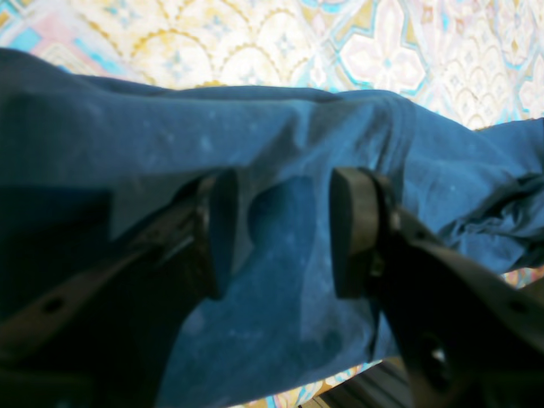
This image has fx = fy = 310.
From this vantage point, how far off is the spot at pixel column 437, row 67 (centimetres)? 23.5 centimetres
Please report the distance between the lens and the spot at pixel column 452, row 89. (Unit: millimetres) 247 millimetres
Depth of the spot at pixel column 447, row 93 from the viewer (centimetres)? 24.4 centimetres
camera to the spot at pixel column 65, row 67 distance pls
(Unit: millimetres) 123 millimetres
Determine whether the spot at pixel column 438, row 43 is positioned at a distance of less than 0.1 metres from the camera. No
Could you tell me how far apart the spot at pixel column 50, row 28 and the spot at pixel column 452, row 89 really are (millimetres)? 267 millimetres
